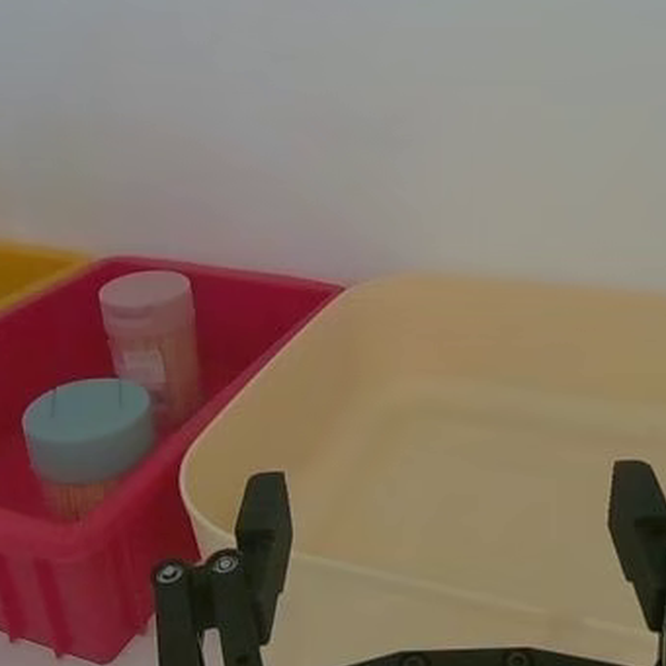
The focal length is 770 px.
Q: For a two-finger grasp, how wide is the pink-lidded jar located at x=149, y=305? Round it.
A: approx. 0.05 metres
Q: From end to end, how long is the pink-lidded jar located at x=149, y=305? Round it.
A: approx. 0.09 metres
